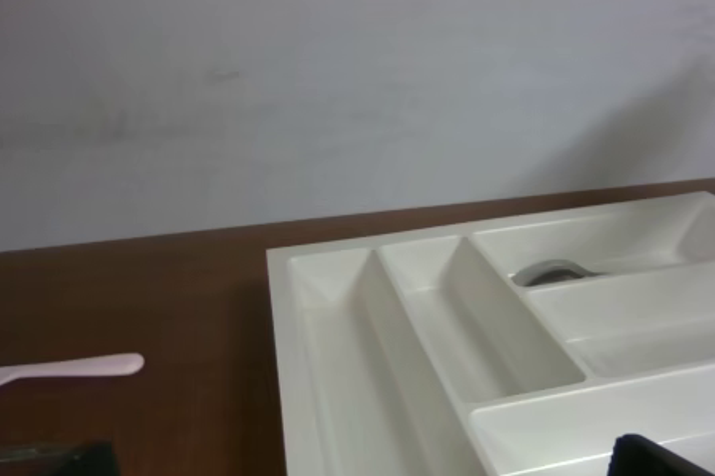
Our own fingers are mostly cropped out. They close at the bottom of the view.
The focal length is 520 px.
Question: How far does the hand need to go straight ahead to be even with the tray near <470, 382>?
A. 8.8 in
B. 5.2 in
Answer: A

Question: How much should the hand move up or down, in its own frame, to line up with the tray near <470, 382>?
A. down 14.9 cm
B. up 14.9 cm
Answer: A

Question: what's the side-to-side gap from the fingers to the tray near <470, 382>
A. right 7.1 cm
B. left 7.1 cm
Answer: A

